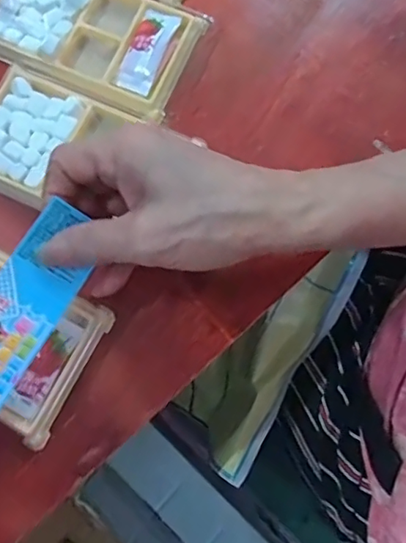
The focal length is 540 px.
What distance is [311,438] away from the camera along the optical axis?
0.500m

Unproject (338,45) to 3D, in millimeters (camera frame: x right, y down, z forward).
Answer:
(89, -148, 345)

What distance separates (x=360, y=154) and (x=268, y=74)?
77 mm

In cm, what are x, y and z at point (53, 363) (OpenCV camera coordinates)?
(-8.2, 4.9, 30.3)

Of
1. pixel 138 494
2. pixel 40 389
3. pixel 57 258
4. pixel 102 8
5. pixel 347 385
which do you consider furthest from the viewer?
pixel 138 494

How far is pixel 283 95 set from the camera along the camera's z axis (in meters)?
0.340

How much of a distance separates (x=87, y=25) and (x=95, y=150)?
0.139m

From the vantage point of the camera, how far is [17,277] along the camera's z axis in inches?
10.21

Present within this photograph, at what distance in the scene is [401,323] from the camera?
0.440m

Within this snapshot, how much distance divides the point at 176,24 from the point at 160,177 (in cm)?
15.3

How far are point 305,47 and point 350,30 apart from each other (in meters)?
0.034

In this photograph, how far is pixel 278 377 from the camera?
456mm

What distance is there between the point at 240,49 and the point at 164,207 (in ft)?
0.552

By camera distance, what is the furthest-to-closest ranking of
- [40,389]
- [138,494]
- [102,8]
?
[138,494]
[102,8]
[40,389]

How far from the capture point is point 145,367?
12.53 inches

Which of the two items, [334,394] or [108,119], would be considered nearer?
[108,119]

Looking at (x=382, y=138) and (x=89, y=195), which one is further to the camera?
(x=382, y=138)

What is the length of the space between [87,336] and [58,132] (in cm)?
12.3

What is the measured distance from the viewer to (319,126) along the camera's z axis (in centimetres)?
34.1

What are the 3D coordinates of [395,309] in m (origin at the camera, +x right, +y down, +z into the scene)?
(0.148, 0.026, 0.451)

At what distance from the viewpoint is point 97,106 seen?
319 millimetres

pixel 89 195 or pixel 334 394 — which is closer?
pixel 89 195

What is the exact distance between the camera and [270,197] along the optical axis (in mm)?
234
